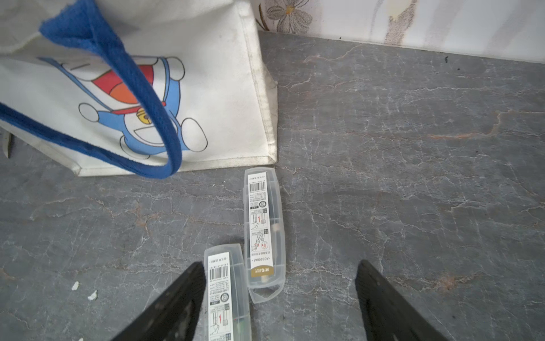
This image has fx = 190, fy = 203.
* **grip width for the white paper label at column 258, row 195:** 2.4 cm
* **real distance the barcode at column 218, row 272 to the canvas bag at column 118, row 111:** 21.3 cm
